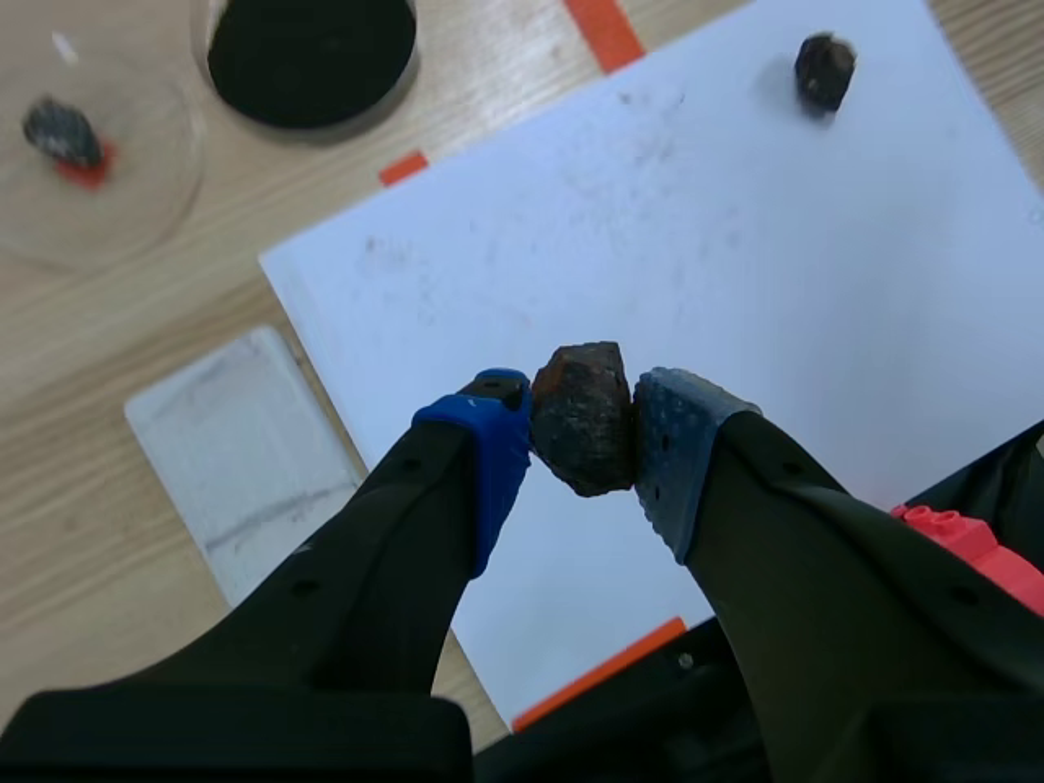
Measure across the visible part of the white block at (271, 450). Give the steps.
Physical size ~ 6.2 cm
Opposite edges: (174, 506), (327, 419)
Size in pixels = sqrt((327 - 174)**2 + (506 - 419)**2) = 176 px
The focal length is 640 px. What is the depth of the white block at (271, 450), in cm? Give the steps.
Distance from the camera = focal length * physical size / size in pixels = 640 * 6.2 / 176 = 22.5 cm
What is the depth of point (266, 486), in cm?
22.9
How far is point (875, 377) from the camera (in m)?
0.258
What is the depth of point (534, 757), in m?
0.238
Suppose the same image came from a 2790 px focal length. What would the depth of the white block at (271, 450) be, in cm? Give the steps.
Distance from the camera = focal length * physical size / size in pixels = 2790 * 6.2 / 176 = 98.3 cm
